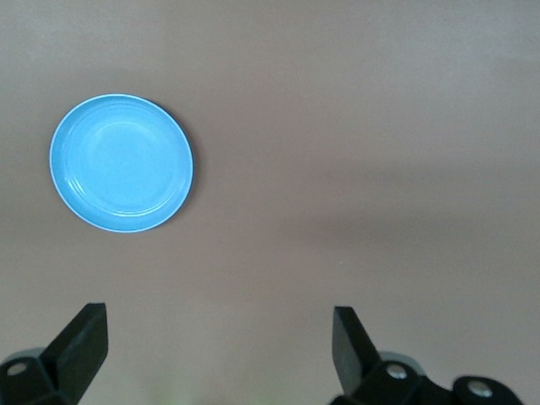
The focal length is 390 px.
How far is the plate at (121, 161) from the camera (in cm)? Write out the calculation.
True size: about 19.7 cm
Edge pixels: (50, 163), (192, 163)
Apparent size = 192 - 50 = 142 px
Distance from the camera = focal length * true size / apparent size = 390 * 19.7 / 142 = 54.1 cm
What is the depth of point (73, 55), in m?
0.520
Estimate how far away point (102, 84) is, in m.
0.532
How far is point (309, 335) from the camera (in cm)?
64.0
